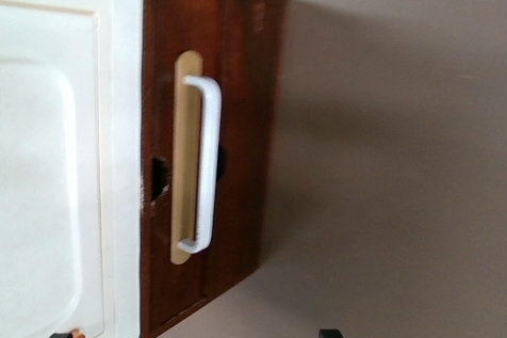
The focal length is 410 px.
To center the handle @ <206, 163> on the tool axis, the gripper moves 0.1in to the left and 1.4in up.
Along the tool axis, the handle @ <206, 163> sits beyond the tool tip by 8.5in.
